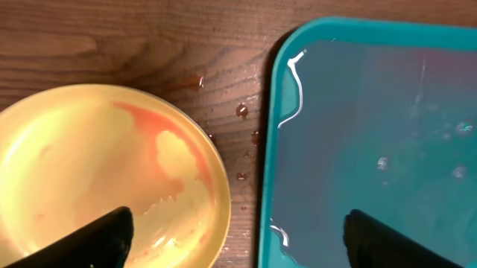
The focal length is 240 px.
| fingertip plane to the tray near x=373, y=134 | 13.0 centimeters |
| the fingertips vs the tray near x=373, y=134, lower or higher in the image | lower |
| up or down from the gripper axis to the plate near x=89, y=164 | down |
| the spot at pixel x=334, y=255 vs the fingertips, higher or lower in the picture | lower |
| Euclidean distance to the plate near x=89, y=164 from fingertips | 15.3 centimeters |
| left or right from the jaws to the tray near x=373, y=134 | right |
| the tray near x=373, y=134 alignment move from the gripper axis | 12.4 centimeters to the right, 2.5 centimeters down |
